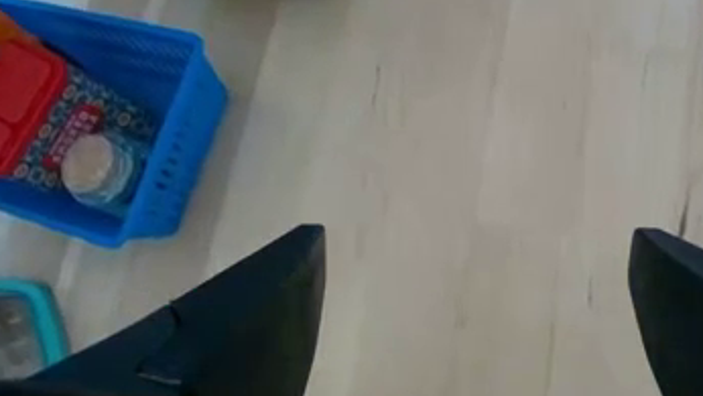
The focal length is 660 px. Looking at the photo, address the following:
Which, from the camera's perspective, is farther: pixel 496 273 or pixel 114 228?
pixel 114 228

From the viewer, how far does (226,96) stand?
1.277 feet

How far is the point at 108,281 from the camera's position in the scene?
0.392 meters

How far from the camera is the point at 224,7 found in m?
0.409

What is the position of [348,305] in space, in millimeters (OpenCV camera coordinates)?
(0, 54, 341)

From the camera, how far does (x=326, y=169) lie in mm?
361

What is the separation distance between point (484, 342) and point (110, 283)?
21.4cm

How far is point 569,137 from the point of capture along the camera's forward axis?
320 millimetres

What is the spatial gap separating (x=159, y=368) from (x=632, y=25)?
321mm

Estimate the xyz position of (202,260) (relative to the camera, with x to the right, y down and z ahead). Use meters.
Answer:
(-0.081, 0.034, 0.374)

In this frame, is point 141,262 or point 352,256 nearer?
point 352,256

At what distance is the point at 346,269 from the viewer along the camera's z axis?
34.5 centimetres

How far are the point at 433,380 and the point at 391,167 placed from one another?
109 millimetres

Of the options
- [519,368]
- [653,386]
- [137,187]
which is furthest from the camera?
[137,187]

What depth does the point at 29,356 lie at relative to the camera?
0.378 metres

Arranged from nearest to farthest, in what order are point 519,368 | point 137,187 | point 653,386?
point 653,386 < point 519,368 < point 137,187

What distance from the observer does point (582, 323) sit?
301mm

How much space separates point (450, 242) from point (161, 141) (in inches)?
5.96

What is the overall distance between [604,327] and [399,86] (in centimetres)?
16.2

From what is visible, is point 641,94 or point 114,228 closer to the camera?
point 641,94

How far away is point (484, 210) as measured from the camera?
327mm

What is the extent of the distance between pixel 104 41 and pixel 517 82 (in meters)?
0.232

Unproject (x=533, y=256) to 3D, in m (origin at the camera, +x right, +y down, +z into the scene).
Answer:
(0.088, 0.028, 0.314)
